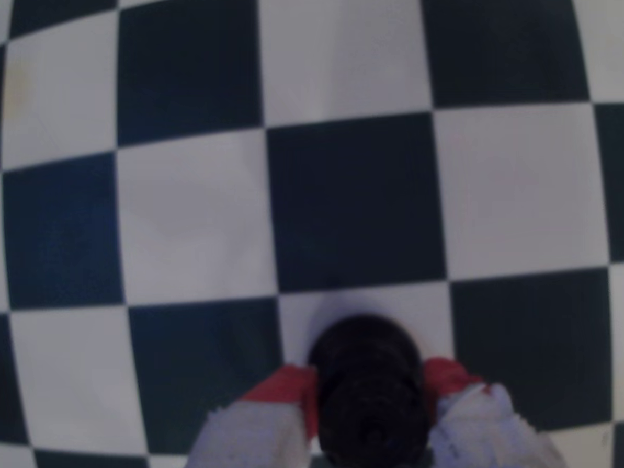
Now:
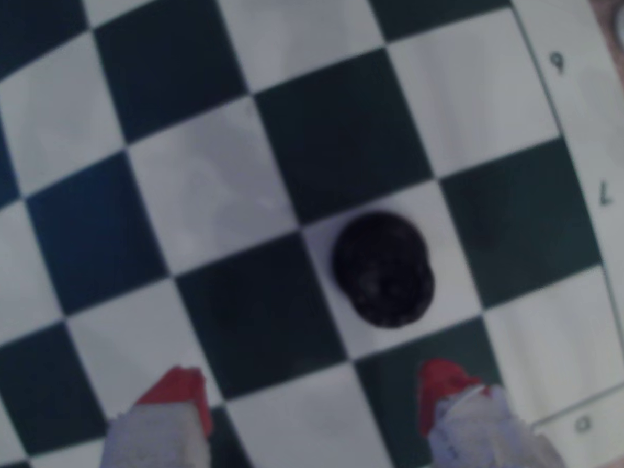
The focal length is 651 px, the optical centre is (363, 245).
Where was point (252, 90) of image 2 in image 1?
[616, 418]
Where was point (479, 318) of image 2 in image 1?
out of view
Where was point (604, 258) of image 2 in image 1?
out of view
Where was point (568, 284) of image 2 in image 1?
out of view
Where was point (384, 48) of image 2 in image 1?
out of view
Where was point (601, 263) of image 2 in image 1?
out of view
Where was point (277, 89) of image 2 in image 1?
out of view
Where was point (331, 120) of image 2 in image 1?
out of view
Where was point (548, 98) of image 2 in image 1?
out of view
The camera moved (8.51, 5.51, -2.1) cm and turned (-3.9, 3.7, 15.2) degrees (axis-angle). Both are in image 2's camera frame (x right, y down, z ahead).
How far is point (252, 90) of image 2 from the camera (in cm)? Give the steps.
Match in image 1: (616, 418)
Lens distortion: too large to triangulate
Depth ≈ 16.0 cm
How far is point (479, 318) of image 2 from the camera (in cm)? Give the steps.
Match in image 1: out of view, so can't triangulate
Depth ≈ 16.5 cm
